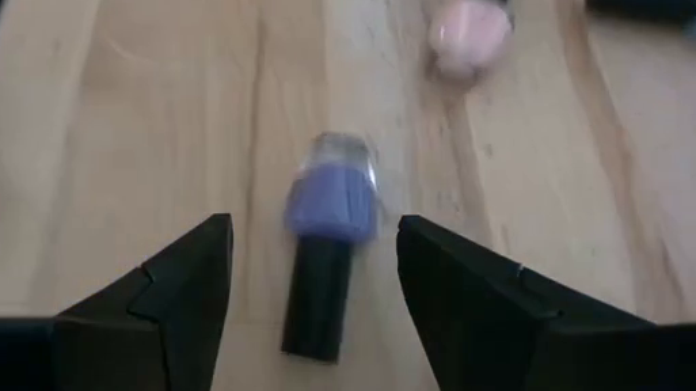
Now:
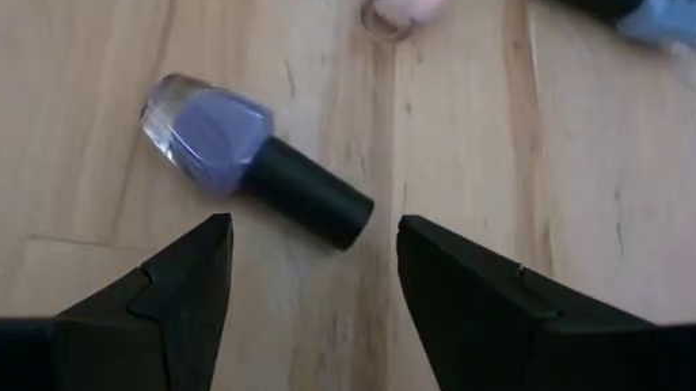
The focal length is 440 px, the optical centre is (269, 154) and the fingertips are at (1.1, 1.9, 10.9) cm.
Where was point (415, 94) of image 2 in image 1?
[492, 135]
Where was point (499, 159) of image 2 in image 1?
[593, 185]
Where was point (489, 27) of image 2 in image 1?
[551, 57]
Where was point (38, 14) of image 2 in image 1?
[146, 125]
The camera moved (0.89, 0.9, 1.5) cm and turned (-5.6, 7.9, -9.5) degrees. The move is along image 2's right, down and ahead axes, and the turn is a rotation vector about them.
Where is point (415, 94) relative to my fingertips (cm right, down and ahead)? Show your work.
Match in image 1: (492, 135)
Lens distortion: small
With the camera's turn undone = (492, 135) rotated by (5.6, -7.9, 9.5) degrees = (425, 125)
Parallax in y = 125 − 94 = 31 px
Pixels from centre = 125 − 154 = -29 px
Depth = (focal length × move down − pixels from centre × move ahead) ÷ parallax = (440 × 0.9 − (-29) × 1.5) ÷ 31 = (396 − (-43.5)) ÷ 31 = 439.5 ÷ 31 = 14.2 cm
Right of the camera = (x − centre x) × depth ÷ focal length = (415 − 269) × 14.2 ÷ 440 = 4.7 cm
Down from the camera = (y − centre y) × depth ÷ focal length = (94 − 154) × 14.2 ÷ 440 = -1.9 cm
From the fingertips = (right, down, depth) − fingertips = (4.7, -1.9, 14.2) − (1.1, 1.9, 10.9) = (3.6, -3.8, 3.3) cm
Would closing now pinch that exact spot? no
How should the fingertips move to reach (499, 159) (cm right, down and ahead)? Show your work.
Match in image 1: (593, 185)
Lens distortion: small
With the camera's turn undone = (593, 185) rotated by (5.6, -7.9, 9.5) degrees = (501, 185)
Parallax in y = 185 − 159 = 26 px
Pixels from centre = 185 − 154 = 31 px
Depth = (focal length × move down − pixels from centre × move ahead) ÷ parallax = (440 × 0.9 − 31 × 1.5) ÷ 26 = (396 − 46.5) ÷ 26 = 349.5 ÷ 26 = 13.4 cm
Right of the camera = (x − centre x) × depth ÷ focal length = (499 − 269) × 13.4 ÷ 440 = 7.0 cm
Down from the camera = (y − centre y) × depth ÷ focal length = (159 − 154) × 13.4 ÷ 440 = 0.2 cm
From the fingertips = (right, down, depth) − fingertips = (7.0, 0.2, 13.4) − (1.1, 1.9, 10.9) = (5.9, -1.7, 2.5) cm
Would closing now pinch that exact spot? no
